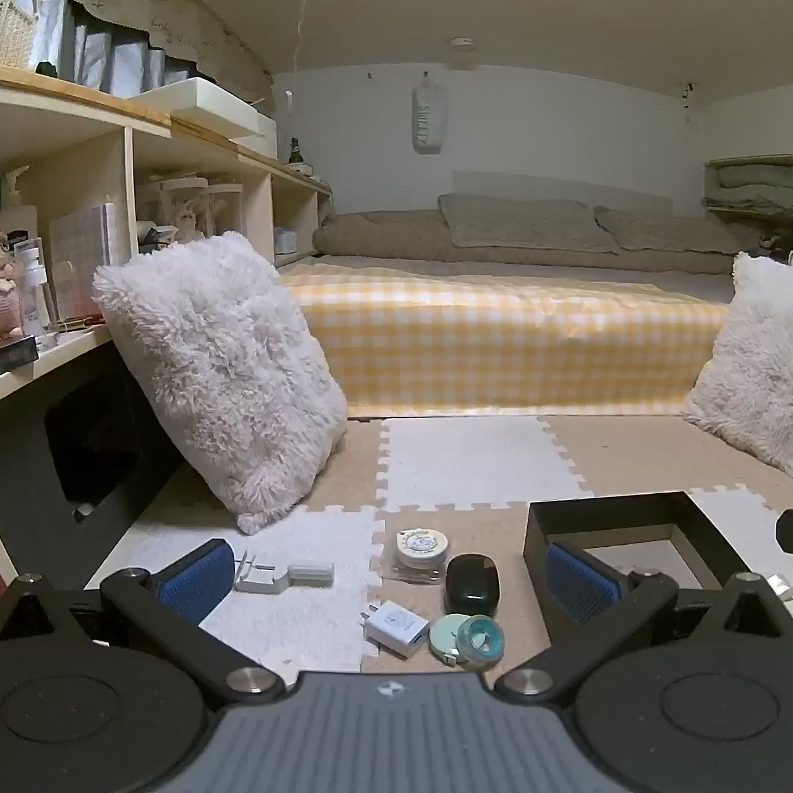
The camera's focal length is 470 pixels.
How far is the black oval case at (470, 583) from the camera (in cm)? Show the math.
True span ≈ 5.3 cm
Endpoints: (444, 582), (499, 586)
Span in the image = sqrt((499 - 444)^2 + (586 - 582)^2) = 55 px
Depth = focal length * true span / span in the image = 470 * 5.3 / 55 = 45.3 cm
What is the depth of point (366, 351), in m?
0.799
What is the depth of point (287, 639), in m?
0.395
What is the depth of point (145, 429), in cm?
59.6
